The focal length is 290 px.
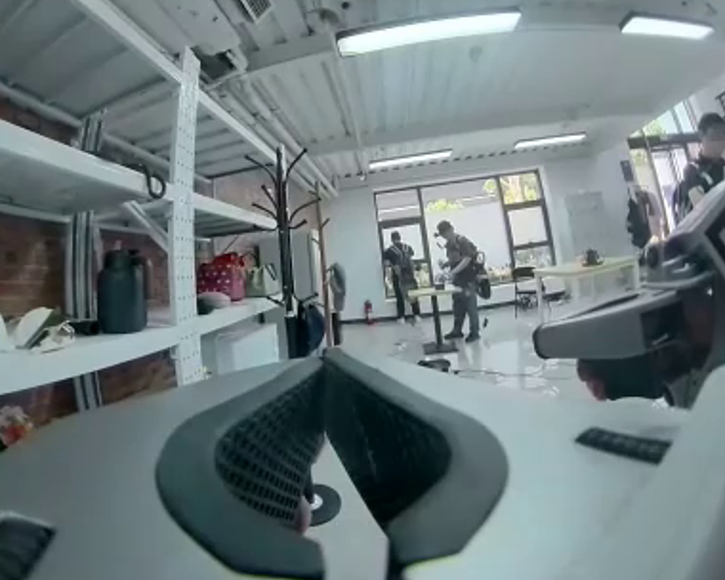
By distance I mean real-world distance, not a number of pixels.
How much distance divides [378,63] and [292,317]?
228.5 centimetres

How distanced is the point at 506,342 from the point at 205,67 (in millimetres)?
4154

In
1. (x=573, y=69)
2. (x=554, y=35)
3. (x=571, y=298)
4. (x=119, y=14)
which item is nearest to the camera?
(x=119, y=14)

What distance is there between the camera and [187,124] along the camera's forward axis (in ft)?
2.382

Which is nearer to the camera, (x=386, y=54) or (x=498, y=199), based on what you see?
(x=386, y=54)

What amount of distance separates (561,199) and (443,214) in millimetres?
2513

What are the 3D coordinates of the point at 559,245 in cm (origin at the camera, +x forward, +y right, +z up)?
(523.2, 392.1, 70.7)

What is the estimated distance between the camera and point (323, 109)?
8.848 feet

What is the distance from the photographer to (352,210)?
17.222ft

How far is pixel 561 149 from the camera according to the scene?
16.389 ft

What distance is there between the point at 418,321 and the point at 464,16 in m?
4.542

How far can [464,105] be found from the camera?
301.4 centimetres

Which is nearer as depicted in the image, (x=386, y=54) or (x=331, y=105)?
(x=386, y=54)

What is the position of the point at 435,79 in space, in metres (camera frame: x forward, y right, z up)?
(2.386, 0.819, 2.065)

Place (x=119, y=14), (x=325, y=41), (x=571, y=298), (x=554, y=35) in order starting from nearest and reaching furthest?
1. (x=119, y=14)
2. (x=325, y=41)
3. (x=554, y=35)
4. (x=571, y=298)

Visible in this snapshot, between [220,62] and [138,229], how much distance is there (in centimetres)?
125.0

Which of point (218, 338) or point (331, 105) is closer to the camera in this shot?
point (218, 338)

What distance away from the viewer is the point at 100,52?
0.436 m

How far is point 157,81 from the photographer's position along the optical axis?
25.37 inches

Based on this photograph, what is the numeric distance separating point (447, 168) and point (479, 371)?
13.034 ft

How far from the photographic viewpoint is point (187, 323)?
77.9 cm

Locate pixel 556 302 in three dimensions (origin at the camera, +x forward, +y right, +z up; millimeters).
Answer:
(5097, 3611, -368)

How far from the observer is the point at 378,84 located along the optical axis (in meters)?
2.369
